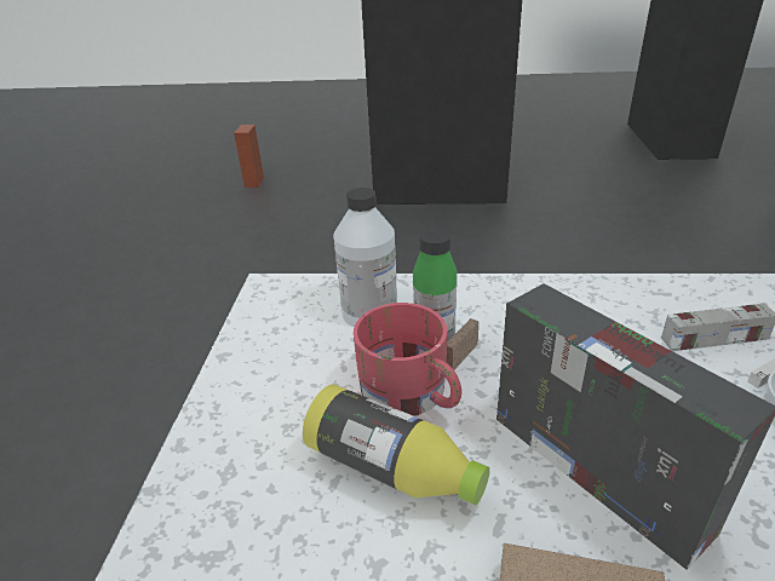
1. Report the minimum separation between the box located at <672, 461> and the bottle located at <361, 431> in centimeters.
6.4
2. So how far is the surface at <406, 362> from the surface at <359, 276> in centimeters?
14.6
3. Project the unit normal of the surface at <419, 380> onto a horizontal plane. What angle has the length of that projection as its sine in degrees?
89
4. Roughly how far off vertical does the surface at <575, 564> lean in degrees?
90
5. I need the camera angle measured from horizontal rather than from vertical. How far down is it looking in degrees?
34
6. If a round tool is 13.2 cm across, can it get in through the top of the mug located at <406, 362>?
no
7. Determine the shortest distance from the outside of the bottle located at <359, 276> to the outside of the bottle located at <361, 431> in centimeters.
13.5
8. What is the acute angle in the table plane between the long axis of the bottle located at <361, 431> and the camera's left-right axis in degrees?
31
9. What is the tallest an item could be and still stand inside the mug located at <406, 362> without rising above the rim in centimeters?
6.9
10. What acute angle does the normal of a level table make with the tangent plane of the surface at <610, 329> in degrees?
90
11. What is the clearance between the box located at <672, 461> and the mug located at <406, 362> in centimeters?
3.3
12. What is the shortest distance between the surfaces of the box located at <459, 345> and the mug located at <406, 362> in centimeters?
0.6
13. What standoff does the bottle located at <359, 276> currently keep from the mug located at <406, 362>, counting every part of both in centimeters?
5.7
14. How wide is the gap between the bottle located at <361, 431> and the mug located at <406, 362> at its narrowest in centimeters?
1.9
